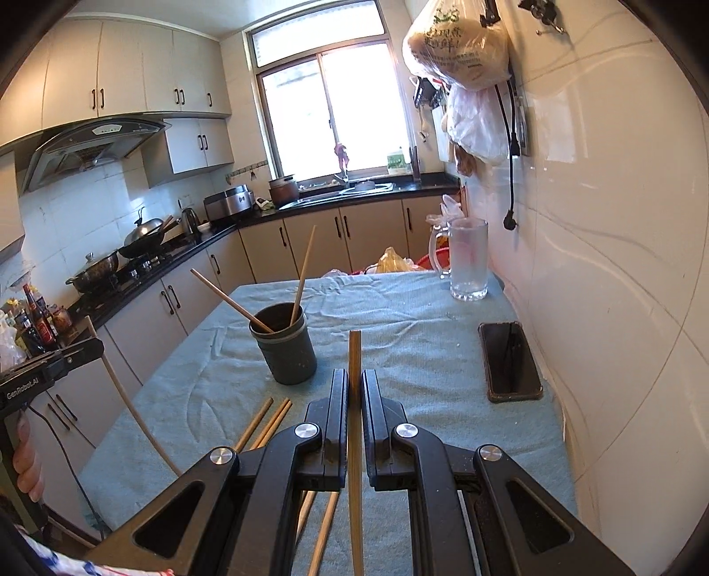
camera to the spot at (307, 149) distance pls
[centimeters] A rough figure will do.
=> approximately 191 centimeters
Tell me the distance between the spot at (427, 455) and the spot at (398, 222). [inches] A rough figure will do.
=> approximately 60 inches
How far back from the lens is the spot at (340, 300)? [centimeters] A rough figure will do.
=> approximately 59 centimeters
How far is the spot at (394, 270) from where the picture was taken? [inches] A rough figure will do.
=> approximately 37 inches
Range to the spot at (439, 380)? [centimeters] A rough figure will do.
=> approximately 35 centimeters
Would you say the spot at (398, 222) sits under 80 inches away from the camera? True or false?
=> true
